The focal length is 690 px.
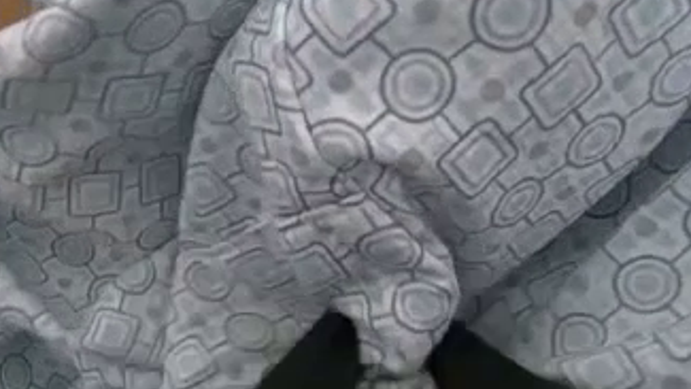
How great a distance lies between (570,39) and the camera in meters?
0.09

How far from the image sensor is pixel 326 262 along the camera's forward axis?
0.09 meters

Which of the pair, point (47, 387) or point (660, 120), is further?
point (47, 387)

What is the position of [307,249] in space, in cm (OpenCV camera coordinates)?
(-0.5, 0.8, 9.4)

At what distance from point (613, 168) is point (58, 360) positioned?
98 millimetres

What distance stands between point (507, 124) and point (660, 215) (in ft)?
0.10

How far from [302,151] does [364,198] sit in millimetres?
10

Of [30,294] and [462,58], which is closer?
[462,58]

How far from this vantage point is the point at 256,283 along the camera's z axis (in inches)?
4.01

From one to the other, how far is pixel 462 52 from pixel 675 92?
0.03m

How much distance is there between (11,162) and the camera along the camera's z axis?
0.11 metres

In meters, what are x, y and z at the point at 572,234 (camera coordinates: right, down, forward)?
(0.034, 0.006, 0.106)

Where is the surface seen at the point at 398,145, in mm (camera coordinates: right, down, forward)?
(7, -6, 89)

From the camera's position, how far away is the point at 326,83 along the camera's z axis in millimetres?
88

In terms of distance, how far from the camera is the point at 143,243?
0.12 metres

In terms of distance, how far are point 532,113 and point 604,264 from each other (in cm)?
2.8

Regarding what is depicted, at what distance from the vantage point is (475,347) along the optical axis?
0.289 feet

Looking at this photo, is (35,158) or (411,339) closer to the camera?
(411,339)

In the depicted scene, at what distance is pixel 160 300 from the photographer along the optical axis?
0.379 ft

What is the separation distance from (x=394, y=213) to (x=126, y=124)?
0.05 metres

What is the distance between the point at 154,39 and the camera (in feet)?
0.34
